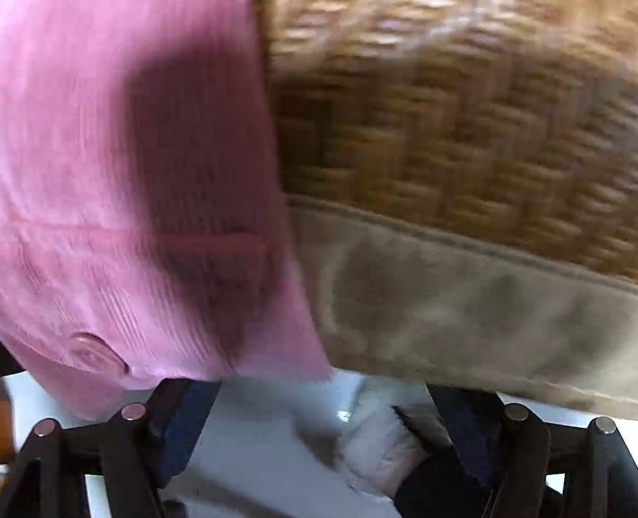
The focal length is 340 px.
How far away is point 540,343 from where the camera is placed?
0.057 m

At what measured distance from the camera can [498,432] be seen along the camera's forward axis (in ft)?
0.206

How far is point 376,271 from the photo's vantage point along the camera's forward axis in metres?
0.059

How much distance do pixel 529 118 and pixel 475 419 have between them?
2.61 inches

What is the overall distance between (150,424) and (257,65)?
7.6cm

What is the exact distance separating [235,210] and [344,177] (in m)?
0.019

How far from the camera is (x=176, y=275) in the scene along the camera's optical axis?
6.0 centimetres

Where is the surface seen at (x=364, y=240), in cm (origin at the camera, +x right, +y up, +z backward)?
(0.8, 0.3, -5.5)

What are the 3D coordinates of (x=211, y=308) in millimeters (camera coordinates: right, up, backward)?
(-22, -10, -65)

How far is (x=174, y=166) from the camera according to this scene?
0.050m

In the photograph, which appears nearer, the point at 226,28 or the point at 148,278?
the point at 226,28

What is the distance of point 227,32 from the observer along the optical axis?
0.127 feet

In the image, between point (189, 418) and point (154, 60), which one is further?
point (189, 418)

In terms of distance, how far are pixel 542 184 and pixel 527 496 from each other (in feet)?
0.183

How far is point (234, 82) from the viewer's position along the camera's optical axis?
0.043m

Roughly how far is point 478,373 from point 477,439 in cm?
1.7

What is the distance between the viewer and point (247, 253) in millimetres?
57

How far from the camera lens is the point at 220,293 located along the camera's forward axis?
0.206ft

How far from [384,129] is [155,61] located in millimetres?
36

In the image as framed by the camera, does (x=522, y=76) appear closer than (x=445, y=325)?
Yes

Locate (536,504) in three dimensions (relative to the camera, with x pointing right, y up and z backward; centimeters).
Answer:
(4.0, -4.6, -4.0)
